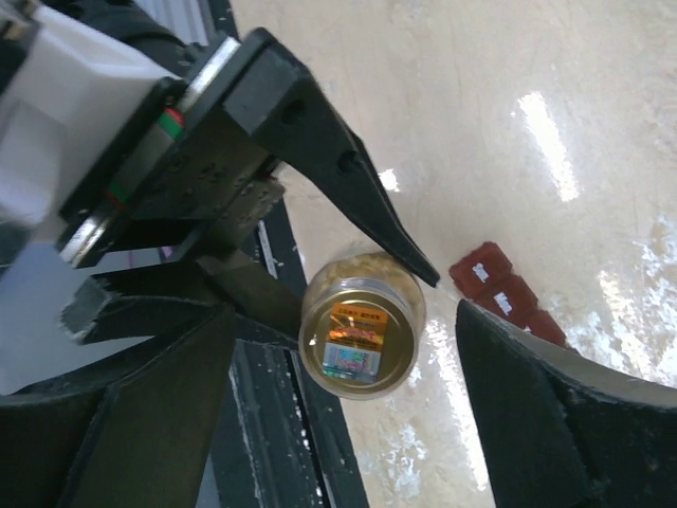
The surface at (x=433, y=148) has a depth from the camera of 0.341 m.
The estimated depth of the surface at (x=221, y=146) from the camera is 0.121 m.
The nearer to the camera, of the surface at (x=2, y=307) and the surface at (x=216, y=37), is the surface at (x=216, y=37).
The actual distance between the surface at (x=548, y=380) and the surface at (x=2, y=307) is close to 0.745 m.
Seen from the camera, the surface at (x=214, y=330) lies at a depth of 0.128 m.
